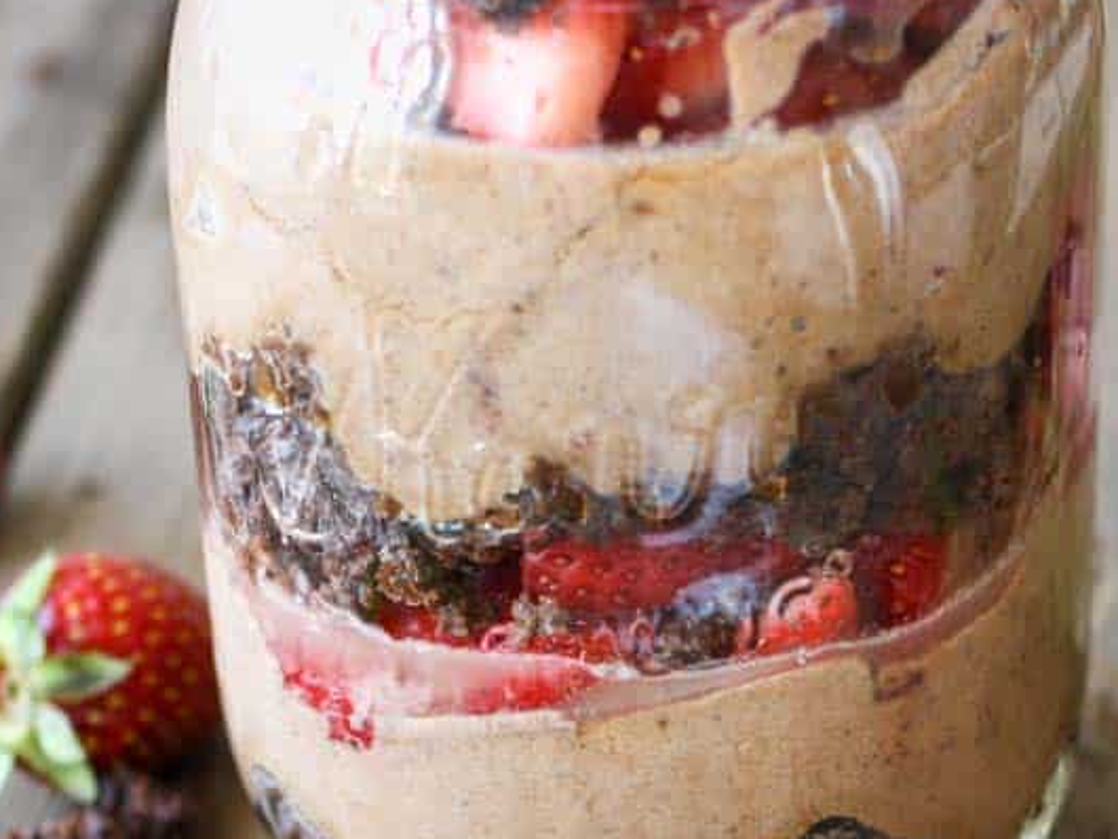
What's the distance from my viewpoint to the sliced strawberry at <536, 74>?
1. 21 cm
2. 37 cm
2.
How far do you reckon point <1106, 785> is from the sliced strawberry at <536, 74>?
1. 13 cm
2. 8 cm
1.
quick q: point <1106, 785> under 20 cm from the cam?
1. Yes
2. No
2.
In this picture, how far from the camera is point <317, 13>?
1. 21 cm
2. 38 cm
2.
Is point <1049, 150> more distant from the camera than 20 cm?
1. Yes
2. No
1.
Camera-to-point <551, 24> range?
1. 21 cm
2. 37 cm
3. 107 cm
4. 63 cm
2.
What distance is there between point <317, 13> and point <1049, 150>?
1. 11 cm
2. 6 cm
2.
